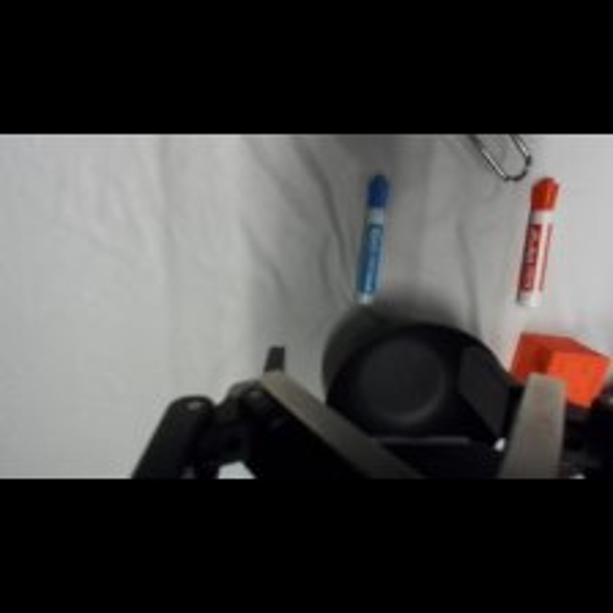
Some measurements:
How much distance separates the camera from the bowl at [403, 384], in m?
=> 0.368
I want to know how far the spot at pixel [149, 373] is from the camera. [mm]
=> 375
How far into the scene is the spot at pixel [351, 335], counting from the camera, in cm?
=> 35.9
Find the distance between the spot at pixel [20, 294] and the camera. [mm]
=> 354
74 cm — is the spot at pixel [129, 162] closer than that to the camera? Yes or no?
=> Yes
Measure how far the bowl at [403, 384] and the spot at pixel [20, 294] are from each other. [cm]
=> 42.6
